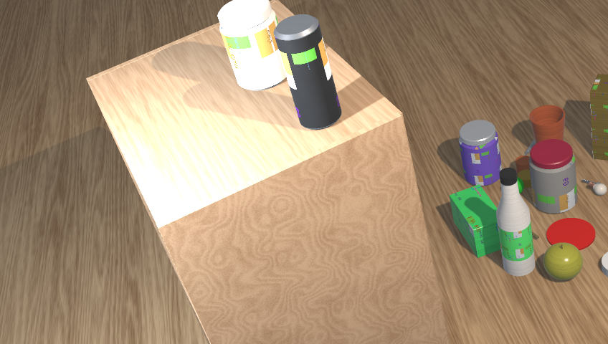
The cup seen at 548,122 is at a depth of 1.91 metres.
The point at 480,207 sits 1.73 metres from the camera.
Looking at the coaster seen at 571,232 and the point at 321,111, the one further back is the coaster seen at 571,232.
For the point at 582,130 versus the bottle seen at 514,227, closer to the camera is the bottle seen at 514,227.
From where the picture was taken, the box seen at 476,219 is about 1.70 metres away.
